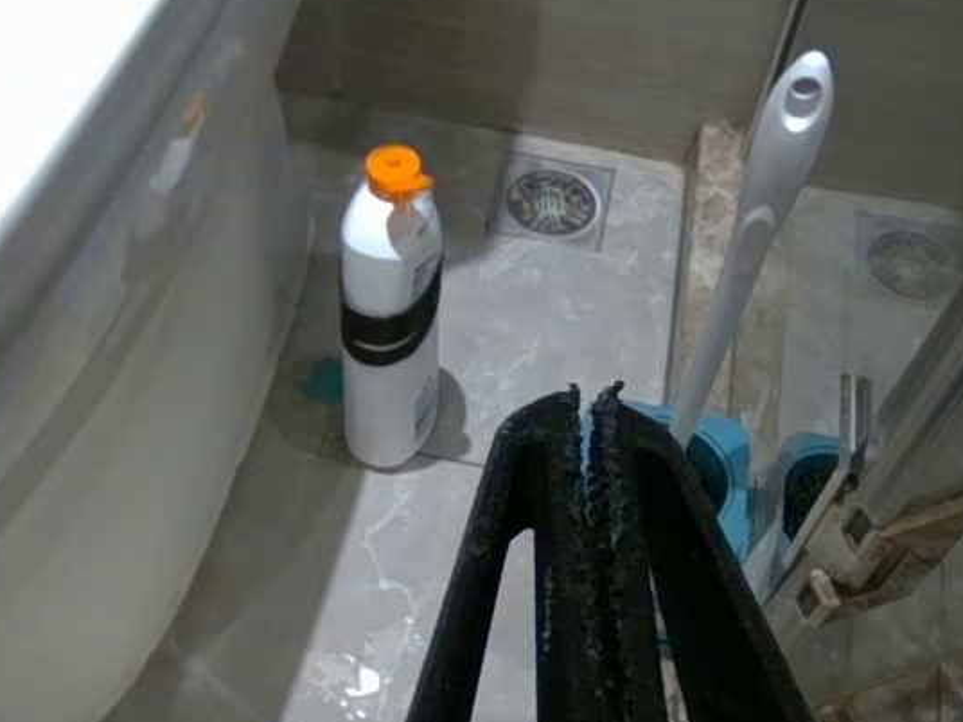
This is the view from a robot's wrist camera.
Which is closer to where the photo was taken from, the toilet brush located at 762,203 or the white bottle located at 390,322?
The toilet brush.

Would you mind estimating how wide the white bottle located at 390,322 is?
Around 5.6 centimeters.

